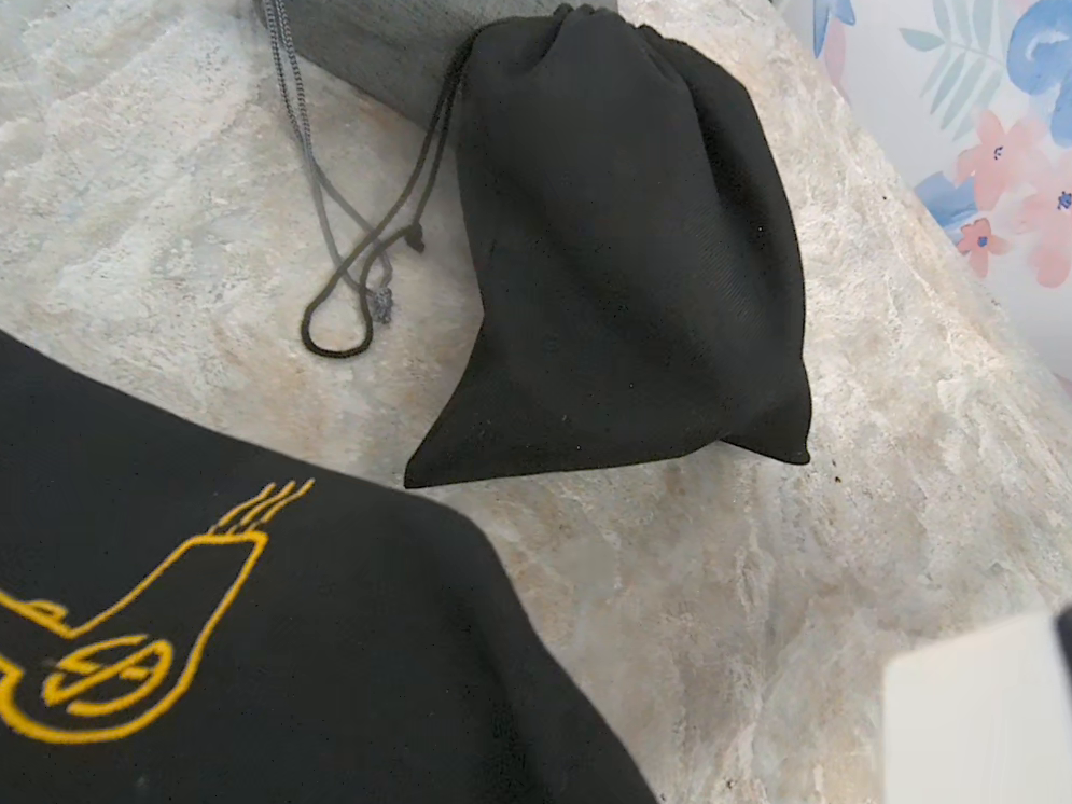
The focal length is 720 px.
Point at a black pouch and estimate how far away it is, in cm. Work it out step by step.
Pixel: (636, 358)
Edge pixels: (582, 8), (609, 466)
Apparent size = √((609 - 582)² + (466 - 8)²) = 459 px
Actual size ≈ 17.5 cm
Distance = focal length × actual size / apparent size = 720 × 17.5 / 459 = 27.5 cm
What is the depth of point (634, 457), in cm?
30.0
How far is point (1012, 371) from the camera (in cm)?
54.7
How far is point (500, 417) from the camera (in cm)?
28.3
